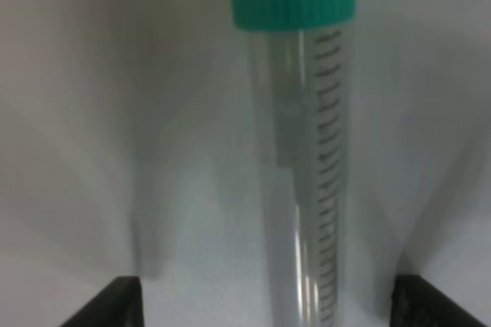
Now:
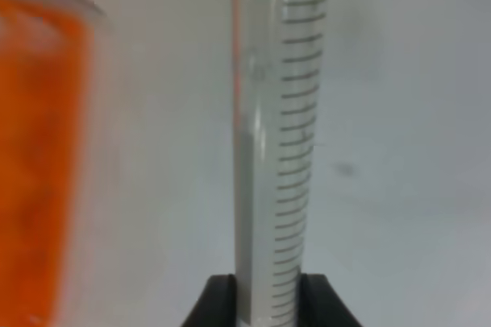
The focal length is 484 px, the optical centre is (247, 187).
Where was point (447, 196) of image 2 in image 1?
out of view
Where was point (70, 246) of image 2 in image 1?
out of view
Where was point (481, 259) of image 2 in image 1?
out of view
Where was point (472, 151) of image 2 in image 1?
out of view
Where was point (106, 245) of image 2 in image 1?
out of view
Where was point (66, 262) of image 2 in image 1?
out of view
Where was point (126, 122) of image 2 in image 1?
out of view
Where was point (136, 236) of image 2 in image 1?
out of view
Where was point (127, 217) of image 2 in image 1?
out of view
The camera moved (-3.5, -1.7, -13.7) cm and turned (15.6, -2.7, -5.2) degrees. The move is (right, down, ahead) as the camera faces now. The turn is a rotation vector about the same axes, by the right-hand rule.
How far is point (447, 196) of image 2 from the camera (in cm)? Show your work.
Match in image 1: out of view, so can't triangulate
Depth ≈ 23.8 cm
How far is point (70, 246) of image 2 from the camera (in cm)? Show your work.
Match in image 1: out of view, so can't triangulate
Depth ≈ 28.4 cm
